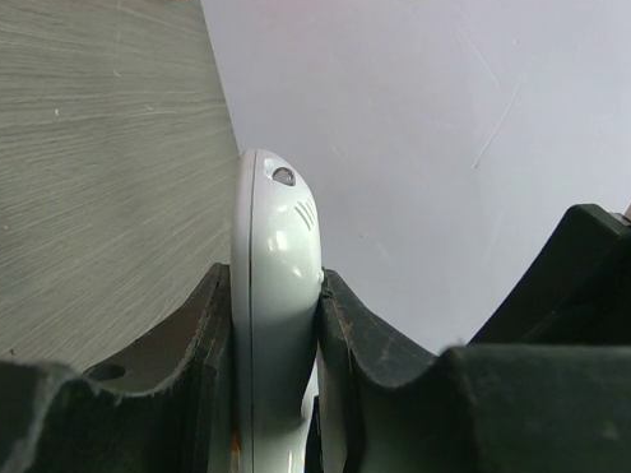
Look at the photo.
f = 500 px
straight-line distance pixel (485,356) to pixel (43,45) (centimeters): 34.0
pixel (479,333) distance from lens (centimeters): 19.4
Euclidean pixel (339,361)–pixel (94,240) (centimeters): 27.0
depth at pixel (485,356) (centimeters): 3.6
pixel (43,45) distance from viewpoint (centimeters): 29.5
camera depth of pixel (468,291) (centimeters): 73.0
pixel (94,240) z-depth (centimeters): 31.1
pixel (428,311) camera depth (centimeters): 74.4
